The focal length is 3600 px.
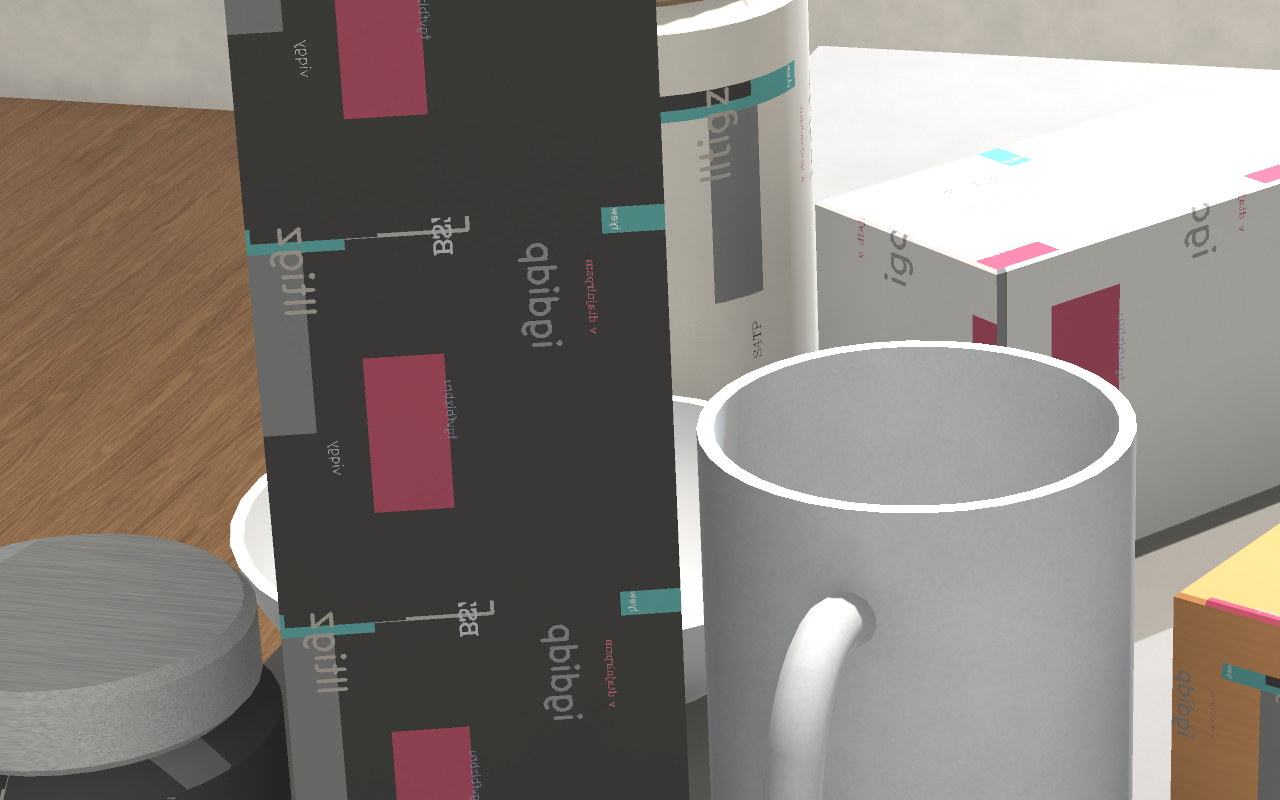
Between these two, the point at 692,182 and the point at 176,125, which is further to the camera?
the point at 176,125

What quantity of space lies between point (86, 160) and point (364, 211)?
127.29 inches

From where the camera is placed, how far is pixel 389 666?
500mm

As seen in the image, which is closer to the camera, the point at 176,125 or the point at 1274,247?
the point at 1274,247

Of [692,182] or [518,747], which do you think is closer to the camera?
[518,747]

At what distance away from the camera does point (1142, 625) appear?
0.81 m

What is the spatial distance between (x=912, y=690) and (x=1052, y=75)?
0.59m

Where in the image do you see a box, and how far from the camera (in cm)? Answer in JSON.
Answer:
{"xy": [1096, 279], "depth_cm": 81.2}

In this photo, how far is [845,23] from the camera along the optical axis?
3547mm

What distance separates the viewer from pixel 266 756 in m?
0.59

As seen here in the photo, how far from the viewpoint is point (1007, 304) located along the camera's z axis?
0.80 meters

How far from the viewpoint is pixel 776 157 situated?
851mm

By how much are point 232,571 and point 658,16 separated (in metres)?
0.26

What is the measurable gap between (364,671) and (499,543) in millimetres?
27

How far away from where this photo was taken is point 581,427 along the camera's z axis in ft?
1.60

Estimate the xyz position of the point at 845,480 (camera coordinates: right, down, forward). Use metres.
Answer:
(0.039, 0.015, 0.686)

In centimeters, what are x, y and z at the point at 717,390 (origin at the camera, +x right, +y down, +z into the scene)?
(1.9, -0.2, 86.0)

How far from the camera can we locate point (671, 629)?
0.50 m
